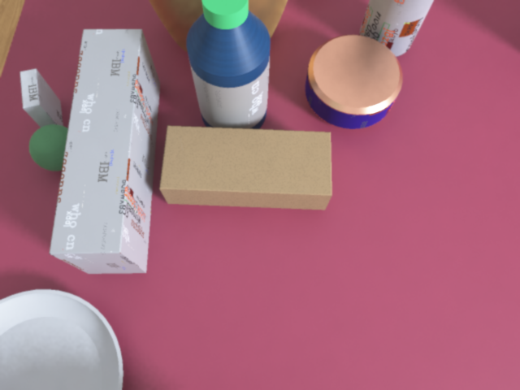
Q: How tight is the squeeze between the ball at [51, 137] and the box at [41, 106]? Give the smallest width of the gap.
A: about 0.004 m
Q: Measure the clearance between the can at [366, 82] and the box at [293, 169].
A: about 0.026 m
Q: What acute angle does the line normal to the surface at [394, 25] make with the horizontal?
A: about 0 degrees
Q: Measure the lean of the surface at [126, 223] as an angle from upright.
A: about 2 degrees
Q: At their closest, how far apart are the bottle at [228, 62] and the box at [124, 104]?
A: about 0.040 m
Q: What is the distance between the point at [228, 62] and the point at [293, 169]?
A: about 0.099 m
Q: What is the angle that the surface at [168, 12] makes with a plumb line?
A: about 8 degrees
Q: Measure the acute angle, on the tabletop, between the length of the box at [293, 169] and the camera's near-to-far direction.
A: about 90 degrees
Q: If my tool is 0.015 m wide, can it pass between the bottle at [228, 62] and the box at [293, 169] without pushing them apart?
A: no
